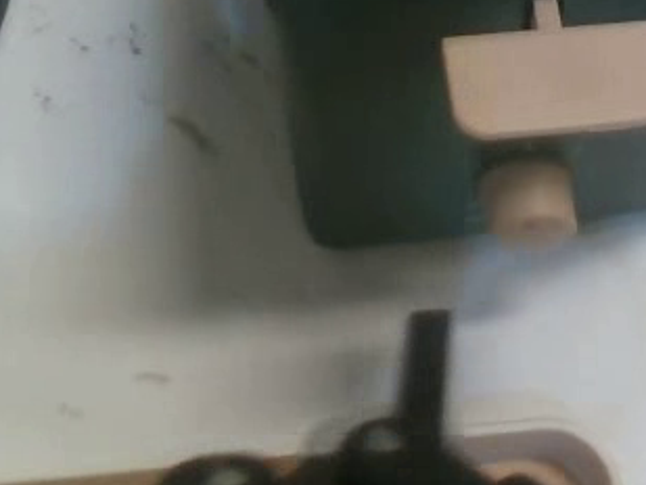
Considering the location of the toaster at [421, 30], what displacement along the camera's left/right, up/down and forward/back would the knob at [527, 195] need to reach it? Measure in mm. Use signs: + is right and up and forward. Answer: [-28, 42, -56]
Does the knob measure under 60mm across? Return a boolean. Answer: True
